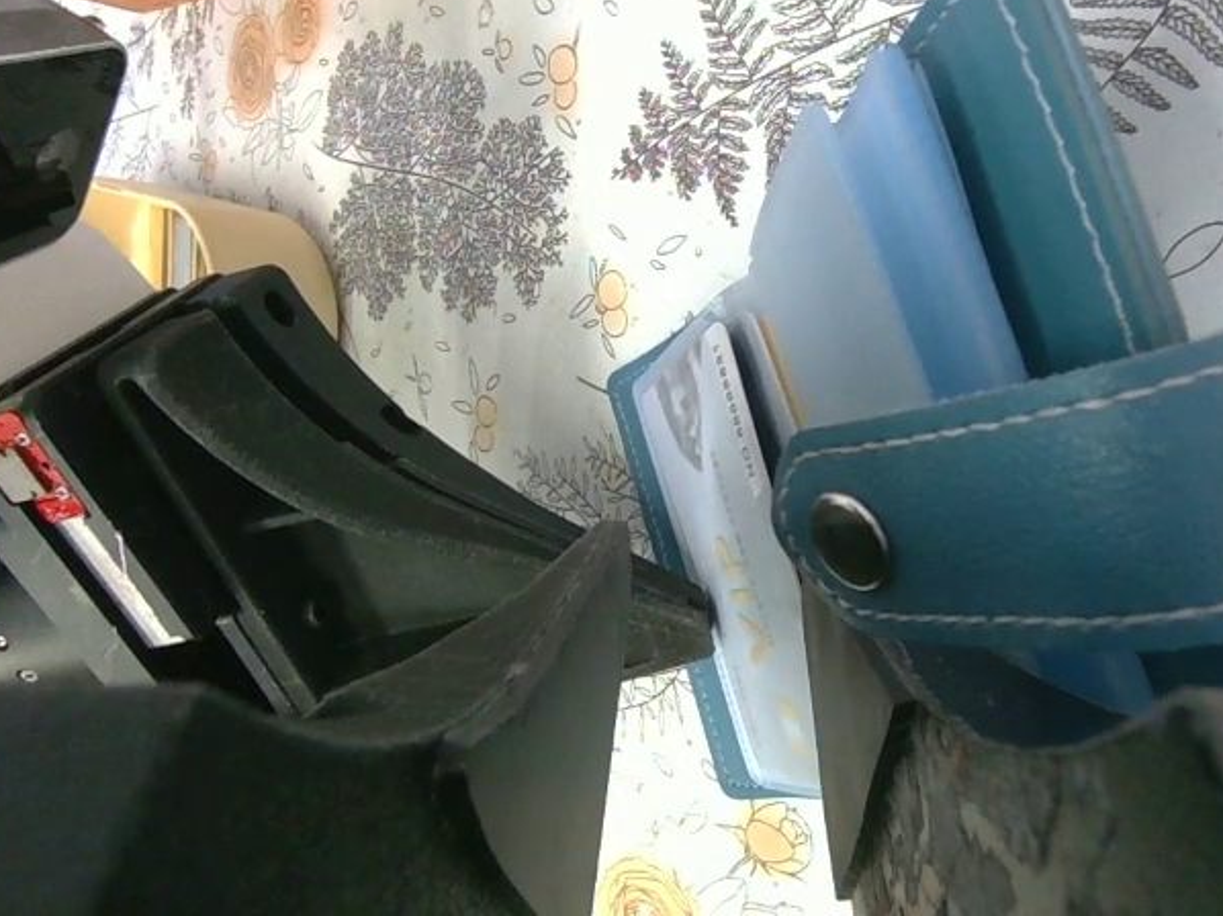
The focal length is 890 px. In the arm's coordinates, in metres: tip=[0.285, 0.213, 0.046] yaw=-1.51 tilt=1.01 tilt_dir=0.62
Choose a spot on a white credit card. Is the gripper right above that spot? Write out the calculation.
White credit card: pixel (694, 409)
Spot straight below the gripper: (763, 532)
Offset right in the image ≈ -0.019 m
Offset up in the image ≈ 0.021 m
Image right, in the arm's axes = (cos(yaw), sin(yaw)) = (cos(-1.51), sin(-1.51)) = (0.061, -0.998)
Image up, in the arm's axes = (-sin(yaw), cos(yaw)) = (0.998, 0.061)
Move = offset right × image right + offset up × image up = -0.019 × (0.061, -0.998) + 0.021 × (0.998, 0.061) = (0.020, 0.020) m
New position = tip + move = (0.285, 0.213) + (0.020, 0.020) = (0.305, 0.233) m
Length of the move = √(0.020² + 0.020²) = 0.028 m
Lined up (within 0.02 m)? 0.028 ≥ 0.02, so no
